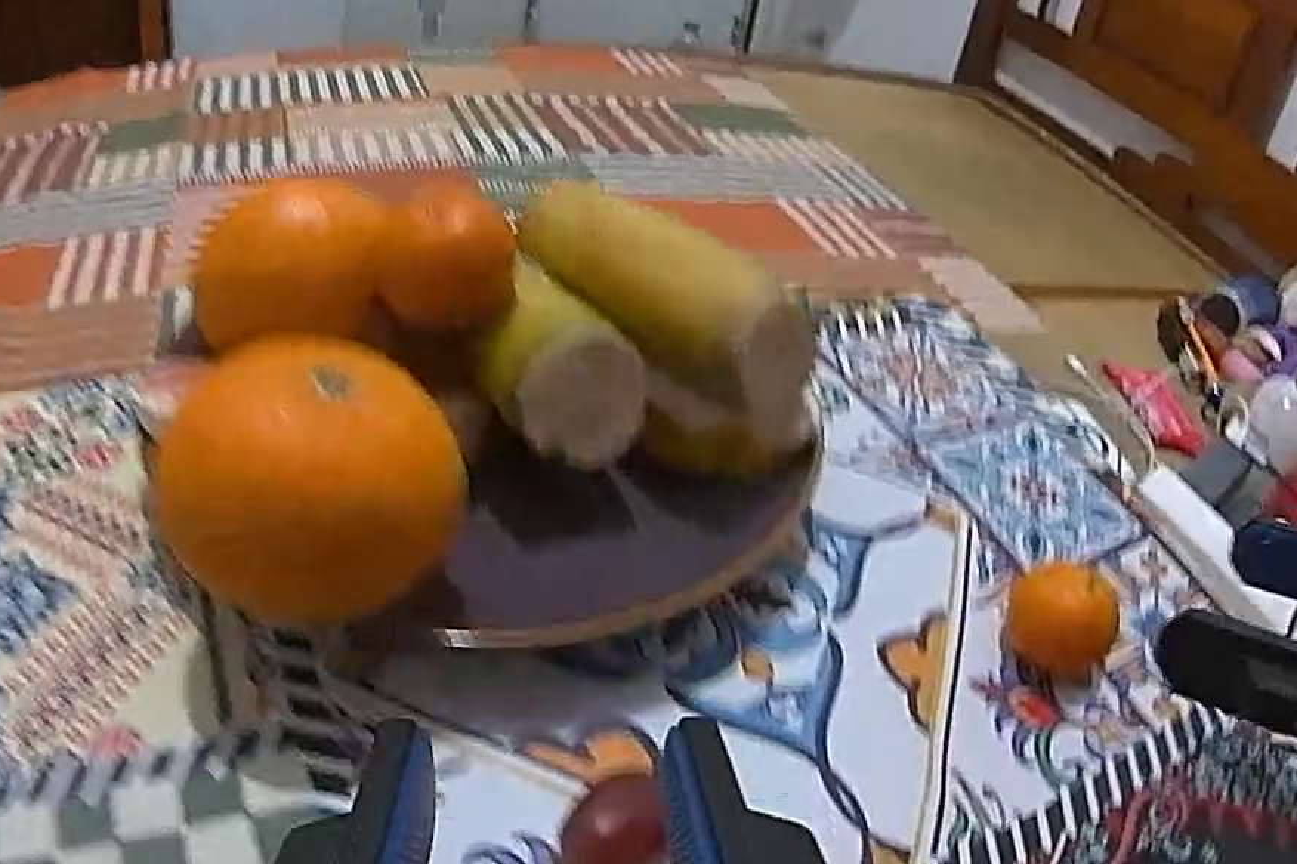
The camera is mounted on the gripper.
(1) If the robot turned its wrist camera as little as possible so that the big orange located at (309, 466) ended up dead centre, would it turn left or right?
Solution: left
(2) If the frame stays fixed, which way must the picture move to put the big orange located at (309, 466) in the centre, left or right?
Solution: right
